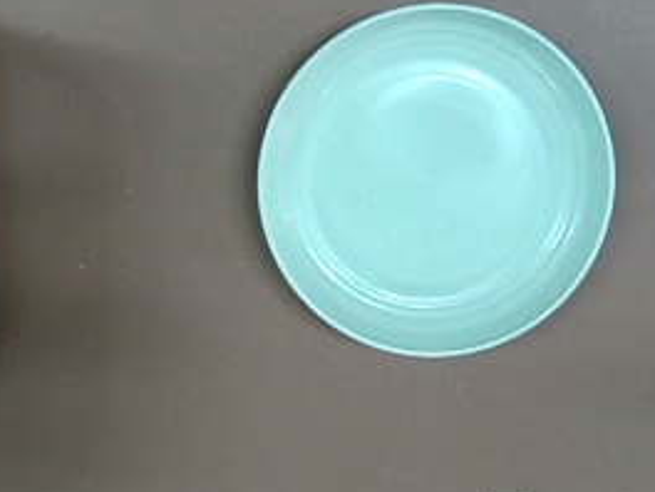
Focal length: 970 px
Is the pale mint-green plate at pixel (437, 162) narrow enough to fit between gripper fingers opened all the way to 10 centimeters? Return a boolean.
False

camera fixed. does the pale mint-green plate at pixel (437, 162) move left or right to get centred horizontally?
Left.

